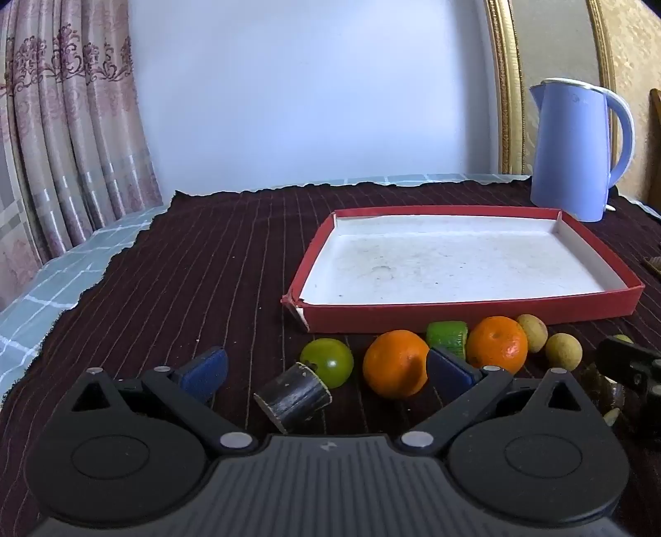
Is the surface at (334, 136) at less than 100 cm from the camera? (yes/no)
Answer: yes
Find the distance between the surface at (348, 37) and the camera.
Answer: 69.4 cm
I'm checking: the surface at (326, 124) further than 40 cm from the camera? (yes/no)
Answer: yes
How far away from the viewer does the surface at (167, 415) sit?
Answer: 7.2 cm
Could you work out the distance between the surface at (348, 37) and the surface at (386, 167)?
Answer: 42.1 cm
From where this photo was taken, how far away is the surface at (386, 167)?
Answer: 88.2 cm
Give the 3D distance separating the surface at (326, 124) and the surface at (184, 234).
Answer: 57.8 cm
